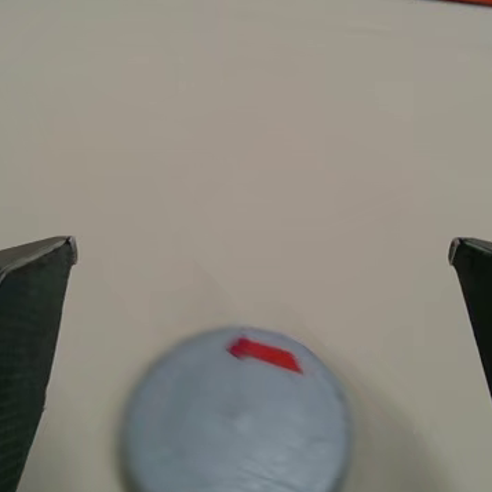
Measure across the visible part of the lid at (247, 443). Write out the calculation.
Real size ≈ 5.2 cm
Edge pixels: (117, 443), (352, 443)
Size in pixels = 352 − 117 = 235 px
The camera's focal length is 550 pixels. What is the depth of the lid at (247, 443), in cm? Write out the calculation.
Distance from the camera = focal length × real size / size in pixels = 550 × 5.2 / 235 = 12.2 cm
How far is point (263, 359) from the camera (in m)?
0.13
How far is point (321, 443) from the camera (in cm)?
11.4
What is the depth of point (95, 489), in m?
0.12
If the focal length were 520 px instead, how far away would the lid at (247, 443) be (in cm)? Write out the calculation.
Distance from the camera = focal length × real size / size in pixels = 520 × 5.2 / 235 = 11.5 cm
